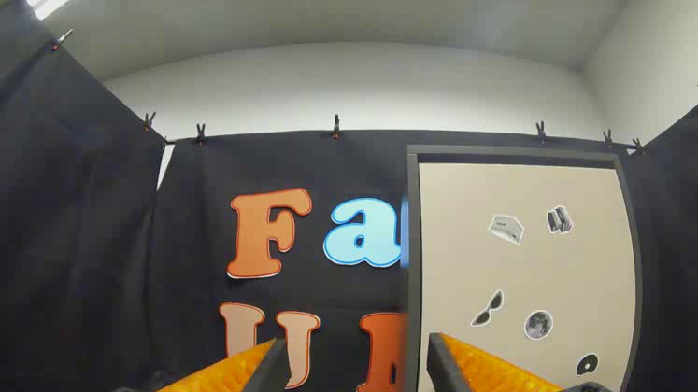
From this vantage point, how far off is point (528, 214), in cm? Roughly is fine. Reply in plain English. Point (528, 214) sits about 36 centimeters away.
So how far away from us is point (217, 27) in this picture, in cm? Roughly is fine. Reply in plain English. About 164 centimeters from the camera.
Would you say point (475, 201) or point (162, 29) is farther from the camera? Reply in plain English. My answer is point (162, 29).
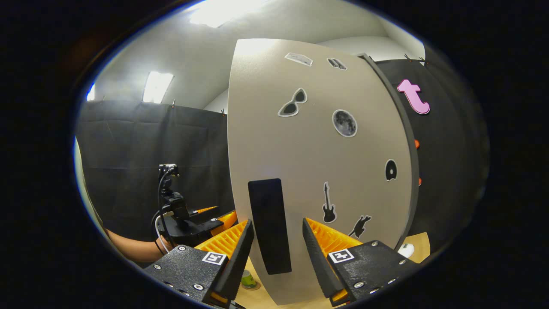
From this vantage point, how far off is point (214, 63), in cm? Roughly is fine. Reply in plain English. Point (214, 63) sits about 136 centimeters away.
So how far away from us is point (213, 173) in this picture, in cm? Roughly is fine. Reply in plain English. About 111 centimeters from the camera.
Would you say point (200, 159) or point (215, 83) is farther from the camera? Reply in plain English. My answer is point (215, 83).
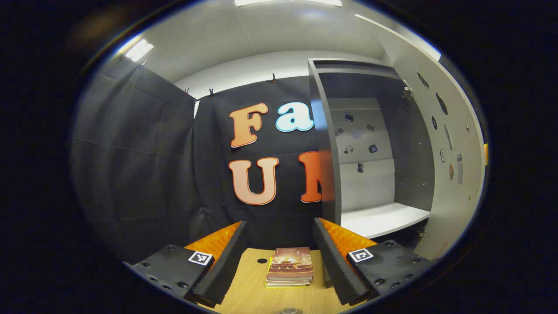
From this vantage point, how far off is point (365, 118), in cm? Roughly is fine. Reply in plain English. Point (365, 118) sits about 56 centimeters away.
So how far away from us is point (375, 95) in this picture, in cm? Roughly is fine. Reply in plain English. About 49 centimeters from the camera.
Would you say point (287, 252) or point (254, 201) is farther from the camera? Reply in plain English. My answer is point (254, 201).
